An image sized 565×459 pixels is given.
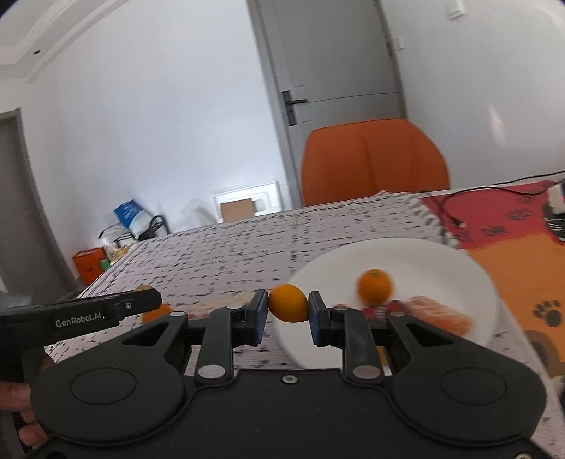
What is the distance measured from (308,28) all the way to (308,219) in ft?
4.975

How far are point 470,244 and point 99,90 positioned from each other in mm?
2442

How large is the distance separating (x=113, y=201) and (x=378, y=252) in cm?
226.7

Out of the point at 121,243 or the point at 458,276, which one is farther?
the point at 121,243

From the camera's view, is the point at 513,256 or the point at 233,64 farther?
the point at 233,64

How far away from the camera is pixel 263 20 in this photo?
129.1 centimetres

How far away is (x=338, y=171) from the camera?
747 millimetres

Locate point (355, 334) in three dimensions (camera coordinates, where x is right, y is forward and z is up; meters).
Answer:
(0.020, 0.076, -0.031)

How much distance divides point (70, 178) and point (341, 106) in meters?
2.423

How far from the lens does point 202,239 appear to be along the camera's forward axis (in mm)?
528

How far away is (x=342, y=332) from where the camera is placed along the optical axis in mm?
88

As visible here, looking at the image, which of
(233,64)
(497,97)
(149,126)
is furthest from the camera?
(149,126)

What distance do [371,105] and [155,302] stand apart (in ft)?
5.607

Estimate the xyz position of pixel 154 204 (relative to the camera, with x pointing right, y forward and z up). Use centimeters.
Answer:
(-106.3, 186.5, 22.4)

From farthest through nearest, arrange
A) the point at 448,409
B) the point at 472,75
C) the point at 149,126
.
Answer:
the point at 149,126 → the point at 472,75 → the point at 448,409

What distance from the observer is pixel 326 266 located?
0.289m

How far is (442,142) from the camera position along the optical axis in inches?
44.19

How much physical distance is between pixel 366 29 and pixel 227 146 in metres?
1.237

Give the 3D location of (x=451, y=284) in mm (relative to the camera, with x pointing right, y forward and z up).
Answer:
(161, 225, -51)

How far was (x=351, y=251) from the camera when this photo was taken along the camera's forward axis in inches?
11.81

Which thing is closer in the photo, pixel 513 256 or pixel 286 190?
pixel 513 256

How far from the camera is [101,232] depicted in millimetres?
1797

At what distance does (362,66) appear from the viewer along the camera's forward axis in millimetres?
1397
